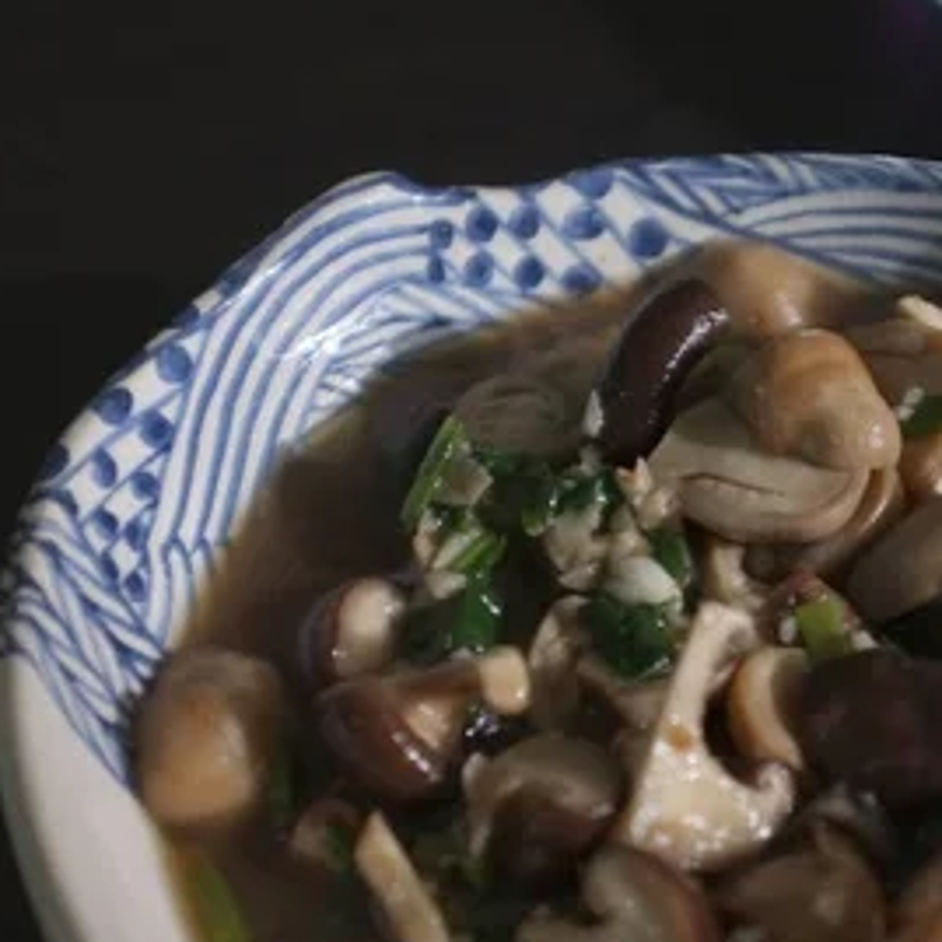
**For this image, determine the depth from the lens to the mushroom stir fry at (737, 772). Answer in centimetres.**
37.6cm.

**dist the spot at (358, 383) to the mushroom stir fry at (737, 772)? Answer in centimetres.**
9.7cm.

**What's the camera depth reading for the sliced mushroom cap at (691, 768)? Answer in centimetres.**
37.0cm.

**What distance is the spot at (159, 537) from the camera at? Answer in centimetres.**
39.7cm.

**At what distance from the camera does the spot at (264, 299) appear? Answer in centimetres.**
41.4cm.

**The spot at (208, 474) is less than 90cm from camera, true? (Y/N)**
Y.

